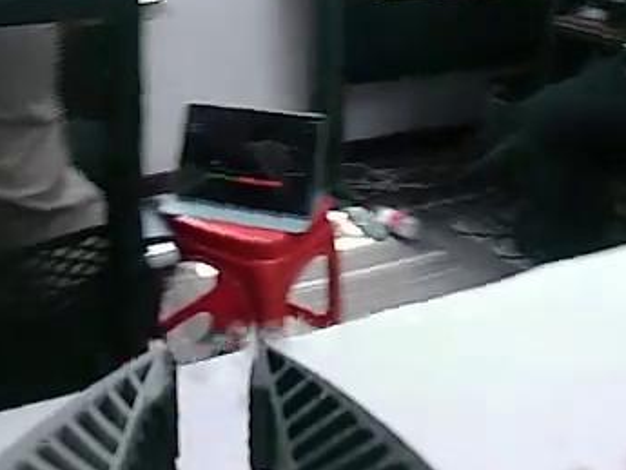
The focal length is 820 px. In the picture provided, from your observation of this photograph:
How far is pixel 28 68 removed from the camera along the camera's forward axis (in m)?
0.64

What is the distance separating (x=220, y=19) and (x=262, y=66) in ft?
0.63

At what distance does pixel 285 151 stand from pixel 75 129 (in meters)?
0.54

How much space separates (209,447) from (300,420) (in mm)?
355

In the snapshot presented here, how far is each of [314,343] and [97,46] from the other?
1.086ft

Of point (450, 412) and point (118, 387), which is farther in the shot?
point (450, 412)

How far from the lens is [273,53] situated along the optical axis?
226.0 centimetres

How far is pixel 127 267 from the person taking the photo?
77.4cm

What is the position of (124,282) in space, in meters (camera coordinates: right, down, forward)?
(-0.181, 0.046, 0.779)

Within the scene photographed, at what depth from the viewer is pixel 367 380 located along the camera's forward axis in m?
0.52

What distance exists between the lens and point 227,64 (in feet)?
7.23

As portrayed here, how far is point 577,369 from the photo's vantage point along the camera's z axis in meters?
0.56

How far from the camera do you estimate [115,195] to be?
750mm

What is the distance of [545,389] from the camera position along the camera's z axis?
0.54 m

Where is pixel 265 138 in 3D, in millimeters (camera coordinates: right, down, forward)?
(-71, -146, 1243)

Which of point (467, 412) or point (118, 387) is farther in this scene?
point (467, 412)
